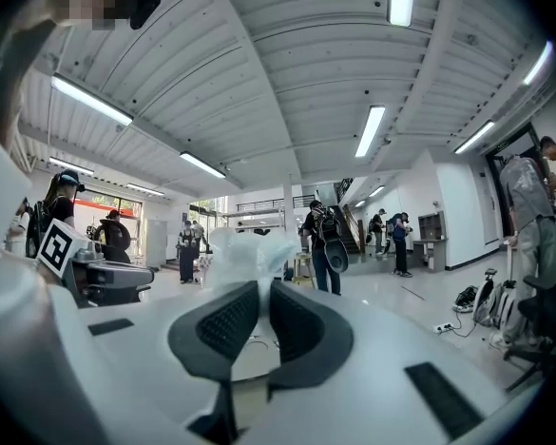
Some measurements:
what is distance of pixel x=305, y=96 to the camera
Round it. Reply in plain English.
Pixel x=305, y=96 appears at a camera distance of 149 centimeters.
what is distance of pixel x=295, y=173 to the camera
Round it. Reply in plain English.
Pixel x=295, y=173 appears at a camera distance of 368 centimeters.
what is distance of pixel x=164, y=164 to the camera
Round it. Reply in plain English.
Pixel x=164, y=164 appears at a camera distance of 267 centimeters.
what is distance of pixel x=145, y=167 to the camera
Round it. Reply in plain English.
Pixel x=145, y=167 appears at a camera distance of 259 centimeters.
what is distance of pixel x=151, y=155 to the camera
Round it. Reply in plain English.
Pixel x=151, y=155 appears at a camera distance of 222 centimeters.
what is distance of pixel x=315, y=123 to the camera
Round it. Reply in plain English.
Pixel x=315, y=123 appears at a camera distance of 199 centimeters.
